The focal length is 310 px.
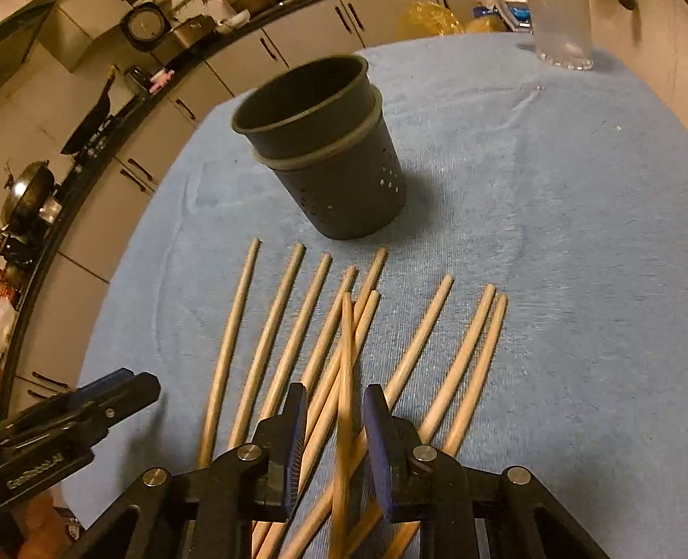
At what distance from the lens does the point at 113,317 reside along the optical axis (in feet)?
0.979

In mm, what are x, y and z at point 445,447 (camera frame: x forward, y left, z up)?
(122, -47, -75)

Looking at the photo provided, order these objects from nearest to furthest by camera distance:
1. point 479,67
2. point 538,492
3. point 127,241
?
1. point 538,492
2. point 479,67
3. point 127,241

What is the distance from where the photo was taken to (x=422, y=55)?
0.325 metres

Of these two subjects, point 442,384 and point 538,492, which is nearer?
point 538,492

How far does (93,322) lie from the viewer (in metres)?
0.740

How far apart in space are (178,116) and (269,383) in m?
1.339

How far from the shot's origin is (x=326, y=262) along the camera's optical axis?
0.206 meters

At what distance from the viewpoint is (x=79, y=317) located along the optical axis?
2.268 ft

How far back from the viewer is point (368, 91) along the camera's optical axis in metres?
0.135

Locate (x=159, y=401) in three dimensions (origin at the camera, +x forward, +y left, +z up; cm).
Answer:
(20.8, 15.0, -9.6)

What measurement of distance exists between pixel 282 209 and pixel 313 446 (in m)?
0.185

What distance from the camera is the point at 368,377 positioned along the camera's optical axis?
0.523 ft

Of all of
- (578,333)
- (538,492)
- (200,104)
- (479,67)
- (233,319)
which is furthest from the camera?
(200,104)

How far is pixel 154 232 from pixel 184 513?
14.77 inches

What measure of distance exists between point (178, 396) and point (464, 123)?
12.59 inches

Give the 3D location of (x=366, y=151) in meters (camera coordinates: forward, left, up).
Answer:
(0.156, -0.012, 0.068)

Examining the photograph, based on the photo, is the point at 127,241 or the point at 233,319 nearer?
the point at 233,319

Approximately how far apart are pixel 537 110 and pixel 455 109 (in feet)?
0.252

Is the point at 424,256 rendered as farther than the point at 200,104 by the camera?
No

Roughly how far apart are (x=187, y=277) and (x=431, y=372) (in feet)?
0.748

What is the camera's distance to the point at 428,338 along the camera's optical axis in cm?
15.8

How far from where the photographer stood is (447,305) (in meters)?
0.163
